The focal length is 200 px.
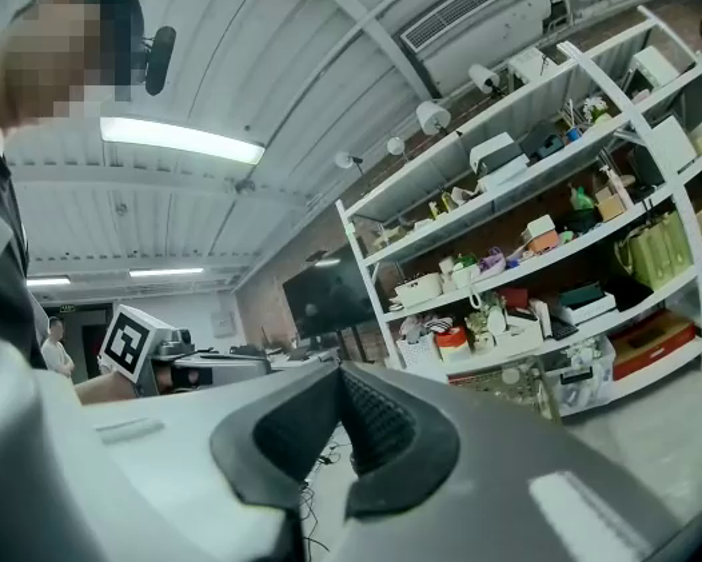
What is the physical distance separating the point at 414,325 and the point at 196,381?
139.9 cm

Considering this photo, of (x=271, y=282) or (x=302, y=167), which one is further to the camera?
(x=271, y=282)

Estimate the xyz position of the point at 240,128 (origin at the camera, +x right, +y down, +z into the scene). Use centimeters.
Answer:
(-93.6, -128.1, 130.1)

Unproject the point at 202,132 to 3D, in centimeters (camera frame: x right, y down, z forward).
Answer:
(-96.2, -94.1, 91.1)

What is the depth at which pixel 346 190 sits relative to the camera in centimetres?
225.5

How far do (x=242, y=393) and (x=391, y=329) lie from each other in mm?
2140

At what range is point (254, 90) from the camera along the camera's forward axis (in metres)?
1.02

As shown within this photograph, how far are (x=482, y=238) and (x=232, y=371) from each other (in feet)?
5.68

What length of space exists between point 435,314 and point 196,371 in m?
1.49

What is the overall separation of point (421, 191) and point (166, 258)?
3.76 metres

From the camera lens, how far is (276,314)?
341.3 cm

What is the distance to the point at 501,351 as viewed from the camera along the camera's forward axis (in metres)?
0.88

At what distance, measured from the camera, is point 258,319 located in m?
3.93

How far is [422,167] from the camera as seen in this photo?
112.7 centimetres

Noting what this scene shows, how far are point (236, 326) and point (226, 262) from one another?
76.54 inches

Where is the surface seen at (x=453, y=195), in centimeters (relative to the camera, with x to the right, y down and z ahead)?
(63.0, -51.1, 109.9)

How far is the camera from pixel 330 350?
93.91 inches

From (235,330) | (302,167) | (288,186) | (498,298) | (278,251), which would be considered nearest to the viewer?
(498,298)

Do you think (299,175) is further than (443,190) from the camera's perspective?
Yes

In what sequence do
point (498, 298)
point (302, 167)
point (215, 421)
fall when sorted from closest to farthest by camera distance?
point (215, 421), point (498, 298), point (302, 167)

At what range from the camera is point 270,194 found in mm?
2179

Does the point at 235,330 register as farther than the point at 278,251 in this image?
Yes

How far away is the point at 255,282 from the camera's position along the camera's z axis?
3900 millimetres
